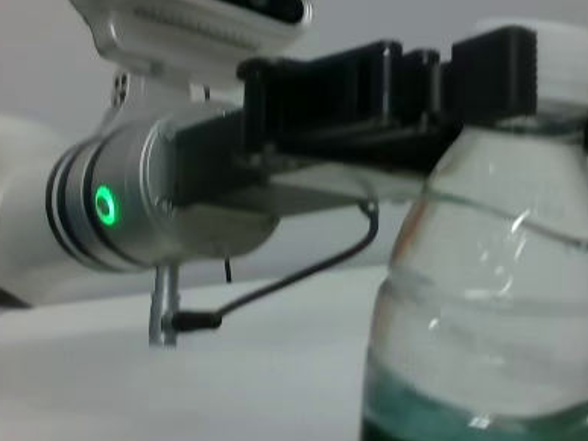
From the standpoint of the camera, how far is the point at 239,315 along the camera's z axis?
0.729 metres

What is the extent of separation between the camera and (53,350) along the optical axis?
0.698 meters

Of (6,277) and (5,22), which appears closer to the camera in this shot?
(6,277)

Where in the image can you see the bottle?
(505, 368)

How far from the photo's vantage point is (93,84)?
731 millimetres

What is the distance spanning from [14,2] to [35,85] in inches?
2.50

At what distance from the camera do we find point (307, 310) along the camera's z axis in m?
0.725

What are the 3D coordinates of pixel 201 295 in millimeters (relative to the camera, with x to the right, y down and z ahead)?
(-77, 63, 771)

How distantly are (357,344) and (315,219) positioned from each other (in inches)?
5.99

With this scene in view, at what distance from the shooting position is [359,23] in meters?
0.731

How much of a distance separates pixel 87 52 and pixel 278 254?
226mm

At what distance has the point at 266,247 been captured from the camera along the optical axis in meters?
0.784

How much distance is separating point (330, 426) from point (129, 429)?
0.411ft

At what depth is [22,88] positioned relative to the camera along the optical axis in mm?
726

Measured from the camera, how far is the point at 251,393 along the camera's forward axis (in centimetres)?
61.2

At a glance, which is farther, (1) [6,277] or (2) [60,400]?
(2) [60,400]

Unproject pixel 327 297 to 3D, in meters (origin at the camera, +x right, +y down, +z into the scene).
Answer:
(0.027, 0.063, 0.748)

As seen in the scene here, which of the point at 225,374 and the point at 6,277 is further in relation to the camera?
the point at 225,374
